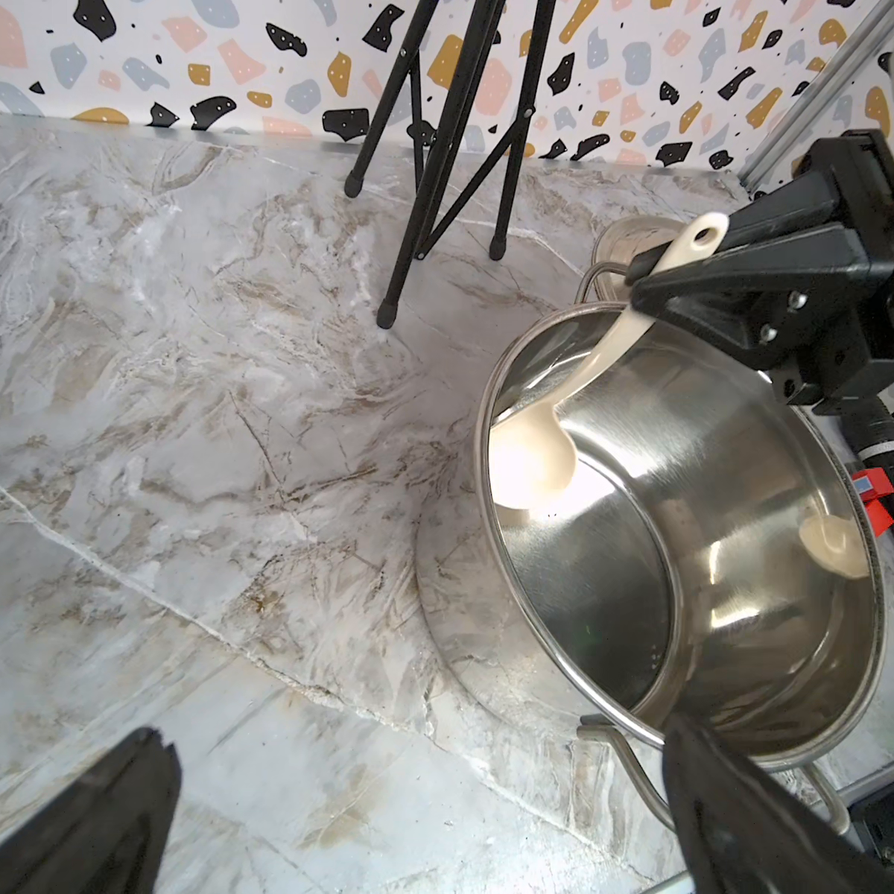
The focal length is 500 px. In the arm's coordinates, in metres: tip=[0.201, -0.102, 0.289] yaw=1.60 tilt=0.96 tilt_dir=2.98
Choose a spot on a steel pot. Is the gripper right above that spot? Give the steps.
Steel pot: pixel (630, 603)
Spot straight below the gripper: (311, 738)
Error right in the picture ≈ 0.265 m
Error up in the picture ≈ 0.097 m
Picture right, in the arm's axes = (cos(yaw), sin(yaw)) = (cos(1.60), sin(1.60)) = (-0.029, 1.000)
Picture up, in the arm's axes = (-sin(yaw), cos(yaw)) = (-1.000, -0.029)
Move = error right × picture right + error up × picture up = 0.265 × (-0.029, 1.000) + 0.097 × (-1.000, -0.029) = (-0.105, 0.262) m
New position = tip + move = (0.201, -0.102) + (-0.105, 0.262) = (0.096, 0.160) m
Length of the move = √((-0.105)² + 0.262²) = 0.282 m
Lined up (within 0.02 m)? 0.282 ≥ 0.02, so no
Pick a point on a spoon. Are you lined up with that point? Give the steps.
Spoon: pixel (530, 445)
Spot straight below the gripper: (311, 738)
Error right in the picture ≈ 0.127 m
Error up in the picture ≈ 0.171 m
Picture right, in the arm's axes = (cos(yaw), sin(yaw)) = (cos(1.60), sin(1.60)) = (-0.029, 1.000)
Picture up, in the arm's axes = (-sin(yaw), cos(yaw)) = (-1.000, -0.029)
Move = error right × picture right + error up × picture up = 0.127 × (-0.029, 1.000) + 0.171 × (-1.000, -0.029) = (-0.175, 0.122) m
New position = tip + move = (0.201, -0.102) + (-0.175, 0.122) = (0.026, 0.020) m
Length of the move = √((-0.175)² + 0.122²) = 0.213 m
Lined up (within 0.02 m)? 0.213 ≥ 0.02, so no
